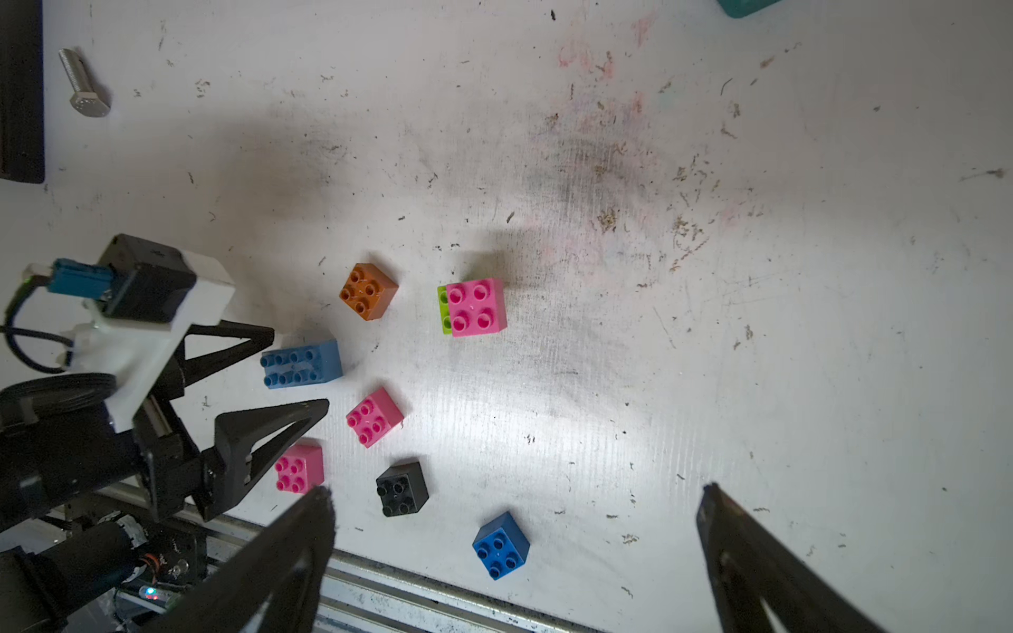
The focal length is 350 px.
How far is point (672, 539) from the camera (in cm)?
26.1
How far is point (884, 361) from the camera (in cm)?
22.2
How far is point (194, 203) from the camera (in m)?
0.333
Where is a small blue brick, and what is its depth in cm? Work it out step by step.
Position in the image: (311, 363)
Endpoints: (265, 372), (339, 359)
Size in the image = sqrt((339 - 265)^2 + (372 - 359)^2) = 75 px
Physical size ≈ 6.9 cm
Depth = focal length * physical size / size in the image = 350 * 6.9 / 75 = 32.2 cm
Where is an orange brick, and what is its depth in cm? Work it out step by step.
Position in the image: (367, 293)
Endpoints: (356, 311), (380, 270)
Size in the image = sqrt((380 - 356)^2 + (311 - 270)^2) = 48 px
Physical size ≈ 3.6 cm
Depth = focal length * physical size / size in the image = 350 * 3.6 / 48 = 26.2 cm
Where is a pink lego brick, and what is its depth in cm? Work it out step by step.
Position in the image: (476, 301)
Endpoints: (449, 311), (504, 304)
Size in the image = sqrt((504 - 449)^2 + (311 - 304)^2) = 55 px
Physical size ≈ 3.5 cm
Depth = focal length * physical size / size in the image = 350 * 3.5 / 55 = 22.3 cm
